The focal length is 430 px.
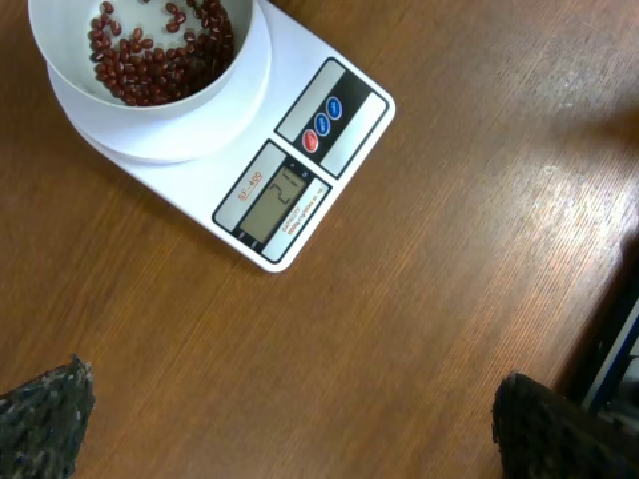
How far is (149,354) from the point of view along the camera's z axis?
298mm

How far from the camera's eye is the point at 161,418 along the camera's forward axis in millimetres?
296

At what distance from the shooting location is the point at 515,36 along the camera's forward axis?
344 mm

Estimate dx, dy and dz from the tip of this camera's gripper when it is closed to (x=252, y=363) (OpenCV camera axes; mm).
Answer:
(-43, 55, 211)

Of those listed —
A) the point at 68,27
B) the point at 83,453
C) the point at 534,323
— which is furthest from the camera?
the point at 534,323

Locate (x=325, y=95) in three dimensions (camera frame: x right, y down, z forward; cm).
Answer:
(0.4, -10.1, 30.2)

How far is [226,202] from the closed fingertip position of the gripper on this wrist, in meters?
0.210

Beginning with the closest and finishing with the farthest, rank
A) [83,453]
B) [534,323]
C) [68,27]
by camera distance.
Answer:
1. [68,27]
2. [83,453]
3. [534,323]

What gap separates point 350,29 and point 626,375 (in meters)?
0.319

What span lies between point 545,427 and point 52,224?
1.043 ft

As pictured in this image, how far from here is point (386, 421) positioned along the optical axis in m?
0.314

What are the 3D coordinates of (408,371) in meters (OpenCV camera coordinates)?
(0.064, 0.097, 0.318)

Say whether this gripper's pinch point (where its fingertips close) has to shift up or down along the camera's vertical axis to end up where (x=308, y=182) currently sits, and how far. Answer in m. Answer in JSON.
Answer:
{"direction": "up", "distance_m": 0.073}

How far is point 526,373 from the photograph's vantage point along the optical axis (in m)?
0.328

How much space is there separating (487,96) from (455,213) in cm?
9.5

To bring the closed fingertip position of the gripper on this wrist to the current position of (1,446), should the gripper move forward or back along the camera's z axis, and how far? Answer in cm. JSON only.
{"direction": "back", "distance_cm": 3.0}

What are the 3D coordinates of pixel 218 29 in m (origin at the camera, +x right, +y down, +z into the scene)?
(-0.064, -0.134, 0.272)

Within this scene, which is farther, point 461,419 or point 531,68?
point 531,68

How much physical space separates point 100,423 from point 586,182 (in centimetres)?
40.1

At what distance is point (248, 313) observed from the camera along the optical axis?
30.7 centimetres

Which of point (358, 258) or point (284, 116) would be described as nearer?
point (284, 116)

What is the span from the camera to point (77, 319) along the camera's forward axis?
0.963 ft

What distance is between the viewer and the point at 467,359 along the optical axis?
0.323 meters

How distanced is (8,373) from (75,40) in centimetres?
22.6

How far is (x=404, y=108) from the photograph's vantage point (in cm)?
33.0

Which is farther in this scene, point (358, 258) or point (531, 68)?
point (531, 68)

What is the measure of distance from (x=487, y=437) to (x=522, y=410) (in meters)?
0.269
